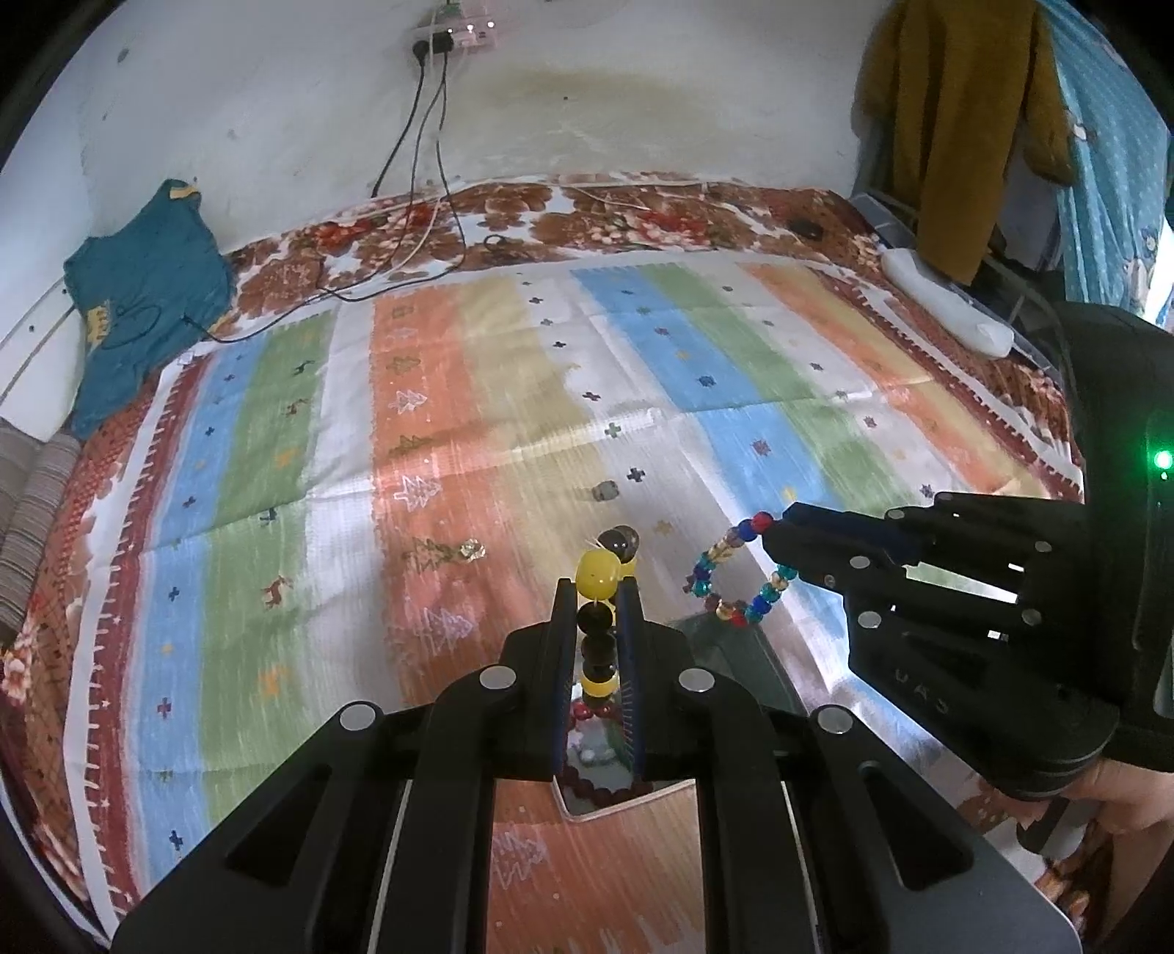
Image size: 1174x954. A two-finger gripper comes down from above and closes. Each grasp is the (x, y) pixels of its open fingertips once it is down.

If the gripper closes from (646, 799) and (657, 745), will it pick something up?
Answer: No

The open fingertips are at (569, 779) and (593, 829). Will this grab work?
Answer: Yes

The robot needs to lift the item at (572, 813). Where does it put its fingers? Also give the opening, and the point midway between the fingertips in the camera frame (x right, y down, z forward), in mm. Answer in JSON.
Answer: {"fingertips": [[575, 838], [590, 784]], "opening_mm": 33, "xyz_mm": [-7, 172, 192]}

